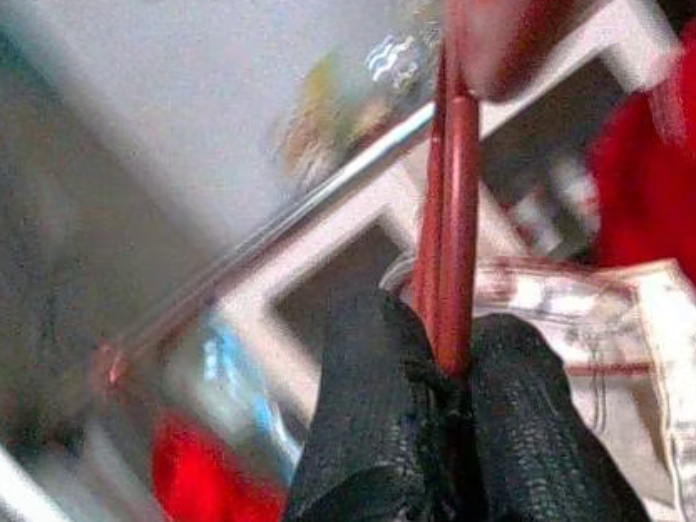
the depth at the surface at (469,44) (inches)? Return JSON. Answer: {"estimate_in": 3.8}
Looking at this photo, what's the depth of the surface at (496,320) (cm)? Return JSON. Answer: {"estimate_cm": 8.9}
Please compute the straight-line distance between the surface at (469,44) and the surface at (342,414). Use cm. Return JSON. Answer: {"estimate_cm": 5.8}
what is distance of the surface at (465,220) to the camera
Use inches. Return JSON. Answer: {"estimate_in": 3.8}
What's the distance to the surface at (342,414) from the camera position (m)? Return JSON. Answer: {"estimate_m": 0.068}
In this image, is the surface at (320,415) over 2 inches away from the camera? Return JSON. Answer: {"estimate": true}
